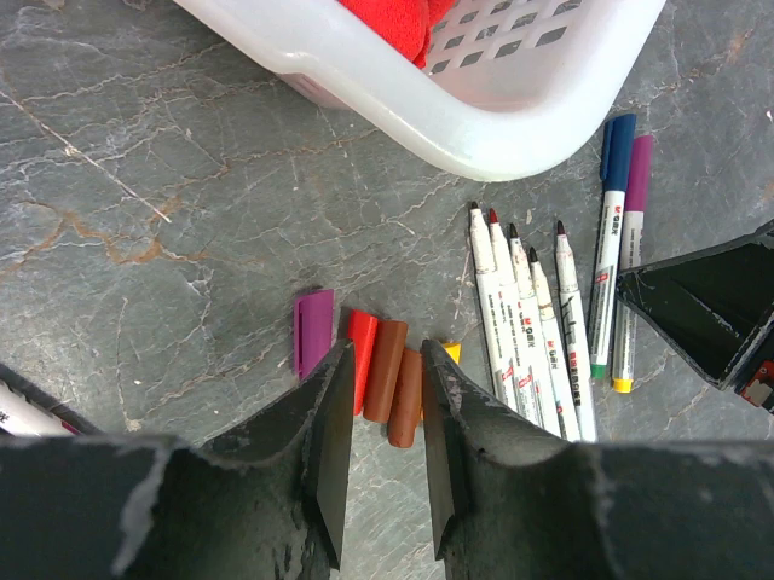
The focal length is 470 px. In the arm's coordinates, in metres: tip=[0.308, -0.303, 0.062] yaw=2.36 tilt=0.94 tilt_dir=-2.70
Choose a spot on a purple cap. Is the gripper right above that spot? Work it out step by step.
Purple cap: pixel (312, 313)
Spot straight below the gripper: (338, 334)
Error right in the picture ≈ -0.013 m
Error up in the picture ≈ 0.009 m
Picture right, in the arm's axes = (cos(yaw), sin(yaw)) = (cos(2.36), sin(2.36)) = (-0.710, 0.704)
Picture up, in the arm's axes = (-sin(yaw), cos(yaw)) = (-0.704, -0.710)
Move = error right × picture right + error up × picture up = -0.013 × (-0.710, 0.704) + 0.009 × (-0.704, -0.710) = (0.003, -0.016) m
New position = tip + move = (0.308, -0.303) + (0.003, -0.016) = (0.311, -0.319) m
Distance to move = √(0.003² + (-0.016)²) = 0.016 m
Lined up (within 0.02 m)? 0.016 < 0.02, so yes
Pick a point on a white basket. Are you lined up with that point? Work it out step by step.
White basket: pixel (520, 83)
Spot straight below the gripper: (338, 334)
Error right in the picture ≈ 0.015 m
Error up in the picture ≈ 0.069 m
Picture right, in the arm's axes = (cos(yaw), sin(yaw)) = (cos(2.36), sin(2.36)) = (-0.710, 0.704)
Picture up, in the arm's axes = (-sin(yaw), cos(yaw)) = (-0.704, -0.710)
Move = error right × picture right + error up × picture up = 0.015 × (-0.710, 0.704) + 0.069 × (-0.704, -0.710) = (-0.059, -0.038) m
New position = tip + move = (0.308, -0.303) + (-0.059, -0.038) = (0.249, -0.341) m
Distance to move = √((-0.059)² + (-0.038)²) = 0.070 m
Lined up (within 0.02 m)? 0.070 ≥ 0.02, so no
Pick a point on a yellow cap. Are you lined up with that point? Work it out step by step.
Yellow cap: pixel (622, 386)
Spot straight below the gripper: (338, 334)
Error right in the picture ≈ 0.166 m
Error up in the picture ≈ -0.038 m
Picture right, in the arm's axes = (cos(yaw), sin(yaw)) = (cos(2.36), sin(2.36)) = (-0.710, 0.704)
Picture up, in the arm's axes = (-sin(yaw), cos(yaw)) = (-0.704, -0.710)
Move = error right × picture right + error up × picture up = 0.166 × (-0.710, 0.704) + (-0.038) × (-0.704, -0.710) = (-0.091, 0.144) m
New position = tip + move = (0.308, -0.303) + (-0.091, 0.144) = (0.217, -0.159) m
Distance to move = √((-0.091)² + 0.144²) = 0.170 m
Lined up (within 0.02 m)? 0.170 ≥ 0.02, so no
